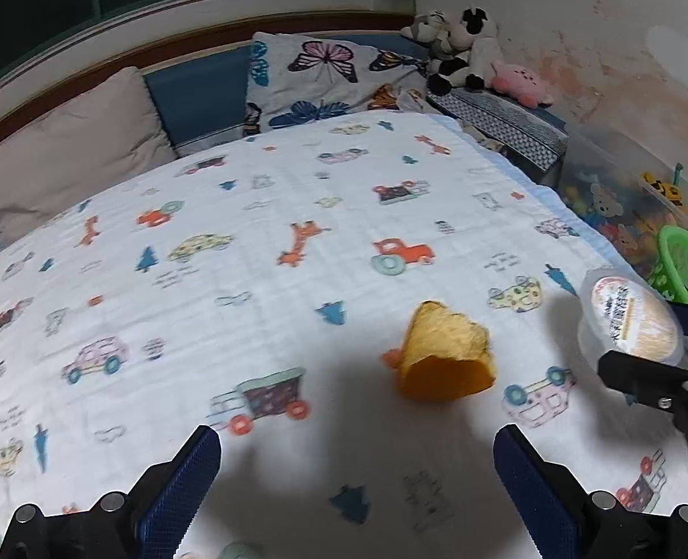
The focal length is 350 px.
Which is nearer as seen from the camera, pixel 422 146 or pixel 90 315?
pixel 90 315

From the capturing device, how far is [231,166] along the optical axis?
13.56 inches

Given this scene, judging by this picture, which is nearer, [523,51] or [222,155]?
[222,155]

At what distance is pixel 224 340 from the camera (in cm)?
19.1

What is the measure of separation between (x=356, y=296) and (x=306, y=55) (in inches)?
38.27

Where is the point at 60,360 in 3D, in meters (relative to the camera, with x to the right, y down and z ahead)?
(-0.196, 0.046, 0.179)

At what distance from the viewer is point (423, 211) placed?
27.8 cm

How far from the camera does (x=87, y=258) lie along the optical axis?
25.2cm

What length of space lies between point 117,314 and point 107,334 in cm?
1.7

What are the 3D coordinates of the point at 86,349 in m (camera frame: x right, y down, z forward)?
(-0.173, 0.039, 0.186)

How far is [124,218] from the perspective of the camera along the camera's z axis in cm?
28.9

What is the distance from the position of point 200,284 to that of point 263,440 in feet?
0.387

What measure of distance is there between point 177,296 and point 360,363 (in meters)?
0.129

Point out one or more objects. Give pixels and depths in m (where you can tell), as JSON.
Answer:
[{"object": "orange peel", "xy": [444, 357], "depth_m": 0.146}, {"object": "clear toy bin", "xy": [635, 188]}, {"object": "printed bedsheet", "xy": [298, 217], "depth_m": 0.272}]

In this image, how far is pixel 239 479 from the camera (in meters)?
0.136

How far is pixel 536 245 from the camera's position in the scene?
25.2cm

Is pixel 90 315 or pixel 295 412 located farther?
pixel 90 315

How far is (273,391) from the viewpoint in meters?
0.169
